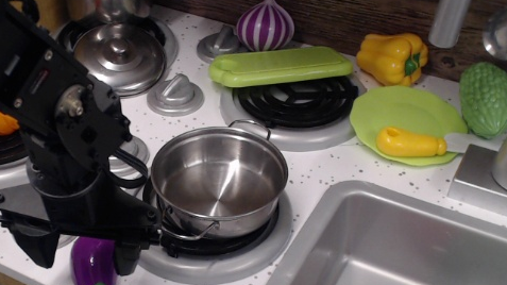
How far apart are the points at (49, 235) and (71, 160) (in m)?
0.12
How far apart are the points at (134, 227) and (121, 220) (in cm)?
0.8
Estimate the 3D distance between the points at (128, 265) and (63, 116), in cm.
15.2
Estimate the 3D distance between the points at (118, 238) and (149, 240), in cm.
1.9
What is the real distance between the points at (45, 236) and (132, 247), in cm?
6.6
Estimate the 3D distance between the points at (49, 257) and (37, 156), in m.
0.12
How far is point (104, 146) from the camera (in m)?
0.33
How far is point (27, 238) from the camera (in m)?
0.39
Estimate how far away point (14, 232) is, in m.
0.39
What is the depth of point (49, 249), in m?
0.43
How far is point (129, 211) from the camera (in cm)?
38.3
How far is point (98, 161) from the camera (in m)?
0.33
